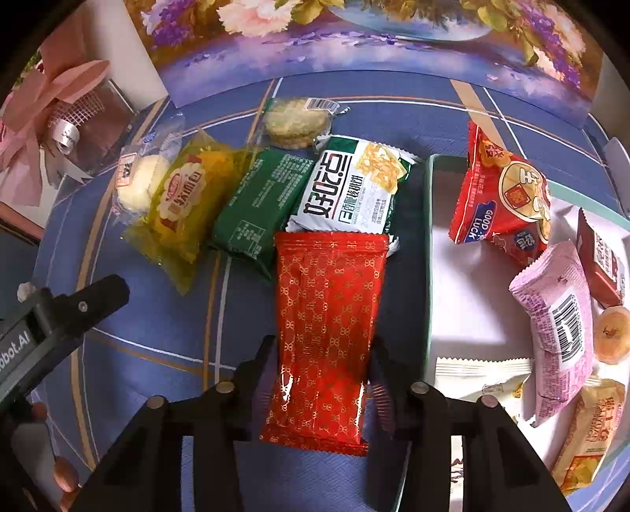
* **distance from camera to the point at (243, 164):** 14 cm.
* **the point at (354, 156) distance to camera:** 12 cm.
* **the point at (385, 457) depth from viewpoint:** 11 cm.
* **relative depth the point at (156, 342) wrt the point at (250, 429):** 9 cm.
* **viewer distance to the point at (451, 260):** 12 cm.
